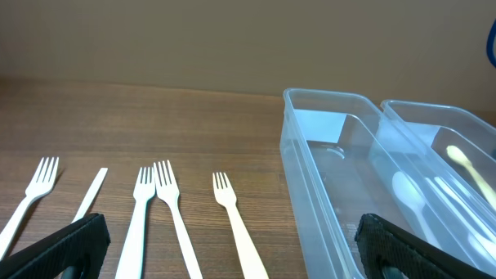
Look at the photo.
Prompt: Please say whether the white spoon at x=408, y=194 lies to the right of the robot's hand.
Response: yes

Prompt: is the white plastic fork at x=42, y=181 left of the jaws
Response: yes

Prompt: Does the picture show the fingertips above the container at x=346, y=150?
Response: no

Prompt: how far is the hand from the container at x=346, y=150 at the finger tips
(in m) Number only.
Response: 0.396

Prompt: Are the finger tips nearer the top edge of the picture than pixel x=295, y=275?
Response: yes

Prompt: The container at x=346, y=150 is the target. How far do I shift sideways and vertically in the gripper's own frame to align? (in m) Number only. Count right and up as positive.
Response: [0.186, -0.151]

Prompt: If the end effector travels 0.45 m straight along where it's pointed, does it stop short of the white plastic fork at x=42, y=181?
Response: no

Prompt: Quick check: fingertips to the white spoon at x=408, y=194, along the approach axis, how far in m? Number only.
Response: 0.191

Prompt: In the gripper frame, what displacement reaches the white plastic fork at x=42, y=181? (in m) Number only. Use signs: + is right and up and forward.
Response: [-0.244, -0.130, 0.201]

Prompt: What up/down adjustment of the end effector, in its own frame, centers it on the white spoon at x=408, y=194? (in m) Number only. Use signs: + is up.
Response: -0.142

